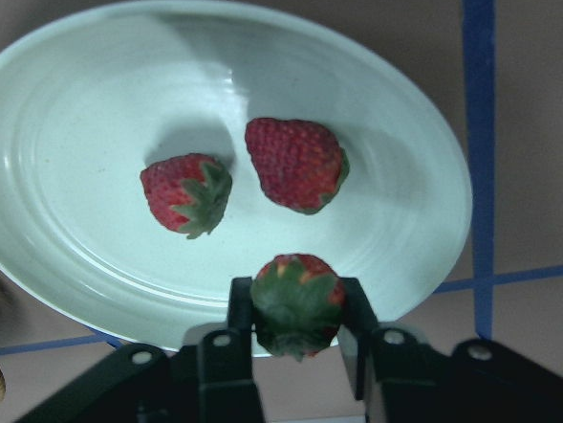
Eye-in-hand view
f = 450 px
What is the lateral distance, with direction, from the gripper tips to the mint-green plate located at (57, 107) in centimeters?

Left: 8.2 cm

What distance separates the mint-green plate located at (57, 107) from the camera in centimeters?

15.1 cm

